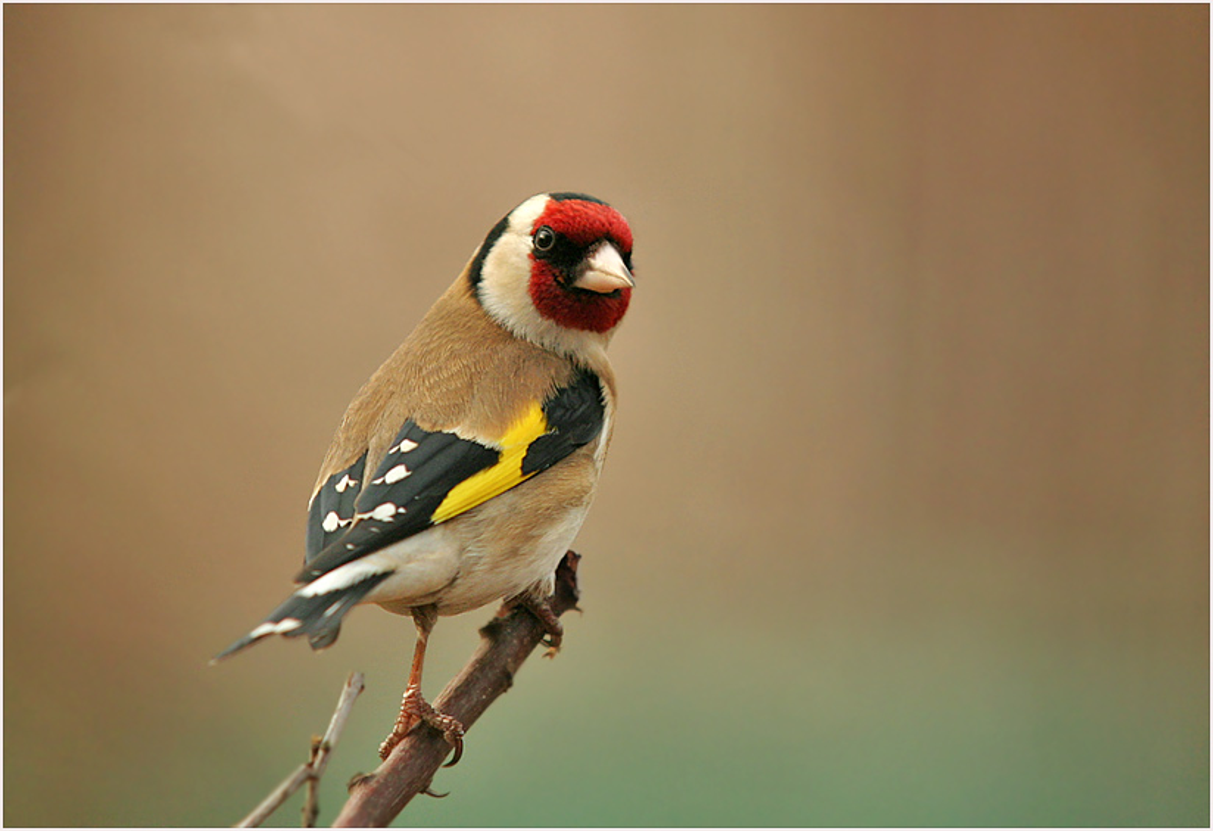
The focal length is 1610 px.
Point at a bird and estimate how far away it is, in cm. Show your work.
Location: (471, 444)
Endpoints: (383, 758), (599, 201)
Size in pixels = √((599 − 383)² + (758 − 201)²) = 597 px
Physical size ≈ 10.5 cm
Distance from the camera = focal length × physical size ÷ size in pixels = 1610 × 10.5 ÷ 597 = 28.3 cm
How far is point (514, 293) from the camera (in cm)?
30.1
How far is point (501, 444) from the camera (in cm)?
28.2
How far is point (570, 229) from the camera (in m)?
0.286
